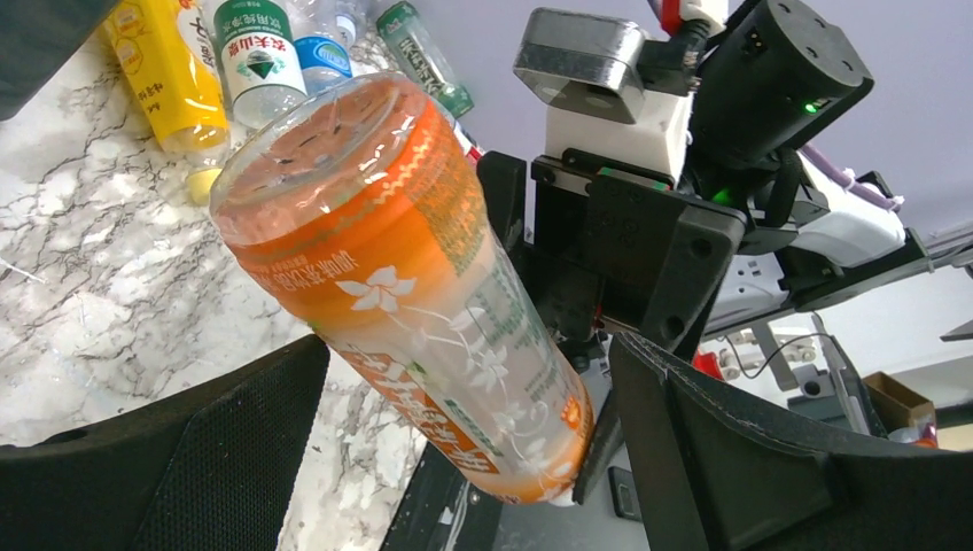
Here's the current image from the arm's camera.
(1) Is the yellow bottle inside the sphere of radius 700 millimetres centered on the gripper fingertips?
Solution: Yes
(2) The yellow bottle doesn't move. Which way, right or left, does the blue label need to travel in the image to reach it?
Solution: left
